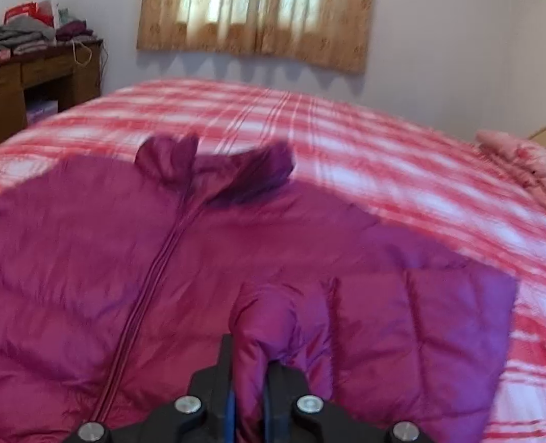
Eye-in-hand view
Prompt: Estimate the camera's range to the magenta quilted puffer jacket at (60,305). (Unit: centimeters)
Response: 16.7 centimeters from the camera.

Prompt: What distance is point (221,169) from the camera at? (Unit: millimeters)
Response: It's about 339 millimeters away.

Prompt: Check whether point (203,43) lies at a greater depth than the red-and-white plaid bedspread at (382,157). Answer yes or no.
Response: Yes

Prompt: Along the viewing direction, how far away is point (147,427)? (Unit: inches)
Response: Looks like 2.3 inches.

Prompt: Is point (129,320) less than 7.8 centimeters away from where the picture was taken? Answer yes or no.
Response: No

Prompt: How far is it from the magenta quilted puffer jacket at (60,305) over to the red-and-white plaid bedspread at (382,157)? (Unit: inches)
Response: approx 23.6 inches

